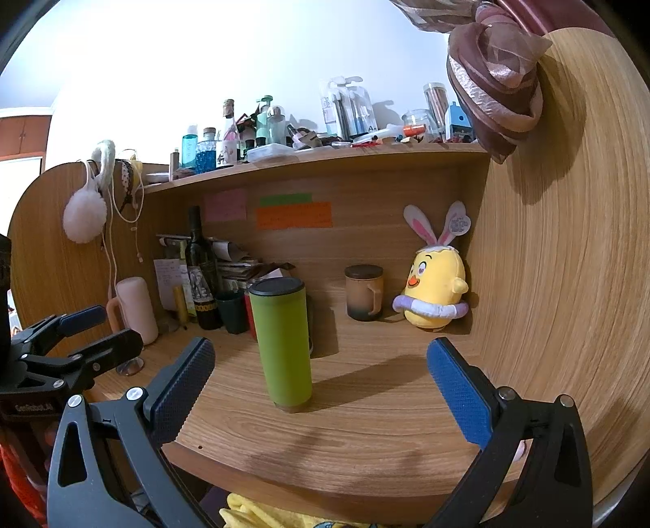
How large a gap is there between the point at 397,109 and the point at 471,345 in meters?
0.58

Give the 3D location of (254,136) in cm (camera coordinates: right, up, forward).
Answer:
(-16.7, 33.8, 55.7)

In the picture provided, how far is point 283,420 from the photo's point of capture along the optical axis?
11.50 inches

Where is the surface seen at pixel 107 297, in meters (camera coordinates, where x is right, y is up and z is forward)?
(-0.501, -0.065, 0.428)

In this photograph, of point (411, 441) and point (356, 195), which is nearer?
point (411, 441)

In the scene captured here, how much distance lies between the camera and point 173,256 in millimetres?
621

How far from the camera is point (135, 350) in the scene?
0.12m

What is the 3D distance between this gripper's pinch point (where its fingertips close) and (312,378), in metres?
0.29

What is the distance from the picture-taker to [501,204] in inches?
11.76

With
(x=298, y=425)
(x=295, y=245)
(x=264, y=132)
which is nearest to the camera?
(x=298, y=425)

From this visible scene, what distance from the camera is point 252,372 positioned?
40.6 cm

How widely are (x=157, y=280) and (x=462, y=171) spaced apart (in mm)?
824

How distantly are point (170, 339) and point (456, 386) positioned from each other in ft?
2.00

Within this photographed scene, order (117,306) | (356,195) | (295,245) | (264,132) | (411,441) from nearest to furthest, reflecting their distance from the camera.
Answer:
(411,441)
(117,306)
(264,132)
(356,195)
(295,245)

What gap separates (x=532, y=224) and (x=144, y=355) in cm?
72.2

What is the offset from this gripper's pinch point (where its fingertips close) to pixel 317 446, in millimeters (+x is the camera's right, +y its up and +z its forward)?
(-5, -176, 119)

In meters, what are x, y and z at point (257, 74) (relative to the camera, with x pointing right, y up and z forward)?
(-0.189, 0.588, 0.567)

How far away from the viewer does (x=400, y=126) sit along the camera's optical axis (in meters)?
0.38

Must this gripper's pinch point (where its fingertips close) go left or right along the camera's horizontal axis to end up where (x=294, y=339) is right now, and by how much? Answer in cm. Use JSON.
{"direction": "left", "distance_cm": 3.1}

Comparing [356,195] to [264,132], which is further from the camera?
[356,195]

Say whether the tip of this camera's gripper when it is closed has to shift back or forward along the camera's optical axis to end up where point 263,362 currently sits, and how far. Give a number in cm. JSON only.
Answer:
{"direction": "forward", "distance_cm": 16.9}

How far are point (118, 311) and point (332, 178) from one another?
60.3 centimetres

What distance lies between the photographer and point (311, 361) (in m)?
0.43

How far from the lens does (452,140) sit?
320 millimetres

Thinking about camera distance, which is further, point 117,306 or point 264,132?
point 264,132

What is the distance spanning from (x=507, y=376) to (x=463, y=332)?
0.694 feet

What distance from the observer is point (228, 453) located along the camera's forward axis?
230 millimetres
